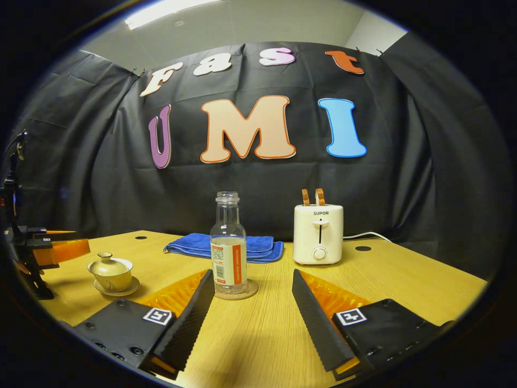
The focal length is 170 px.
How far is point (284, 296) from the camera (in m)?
0.253
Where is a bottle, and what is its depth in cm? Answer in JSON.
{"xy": [229, 247], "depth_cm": 24.8}
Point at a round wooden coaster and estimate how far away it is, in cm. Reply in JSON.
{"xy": [253, 286], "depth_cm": 28.7}
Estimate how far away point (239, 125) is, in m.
0.616
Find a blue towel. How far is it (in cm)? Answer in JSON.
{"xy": [265, 251], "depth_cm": 46.5}
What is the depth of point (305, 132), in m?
0.577
